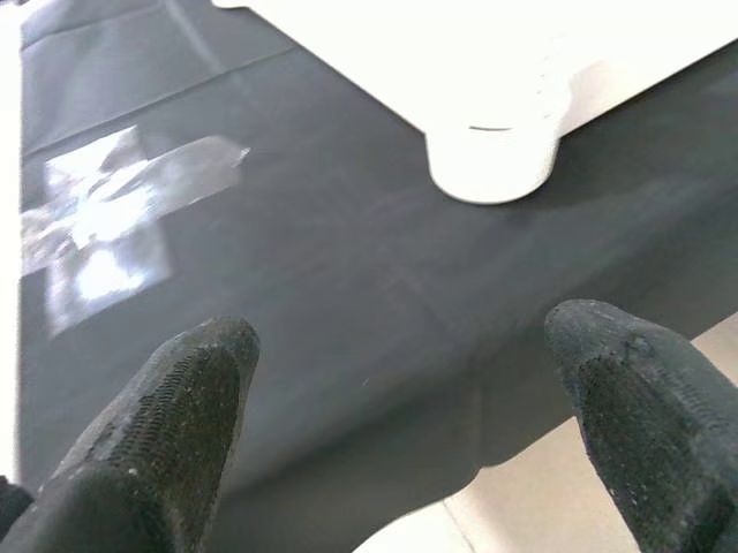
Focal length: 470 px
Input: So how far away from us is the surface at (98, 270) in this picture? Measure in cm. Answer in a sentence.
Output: Seen from the camera, the surface at (98, 270) lies at a depth of 27.8 cm.
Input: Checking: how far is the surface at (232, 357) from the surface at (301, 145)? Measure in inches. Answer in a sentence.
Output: In the real scene, the surface at (232, 357) and the surface at (301, 145) are separated by 9.9 in, point to point.
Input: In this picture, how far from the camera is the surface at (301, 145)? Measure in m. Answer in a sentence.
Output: Looking through the camera, the surface at (301, 145) is about 0.312 m away.
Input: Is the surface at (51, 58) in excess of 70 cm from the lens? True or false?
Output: False
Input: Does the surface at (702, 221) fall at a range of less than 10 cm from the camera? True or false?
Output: False
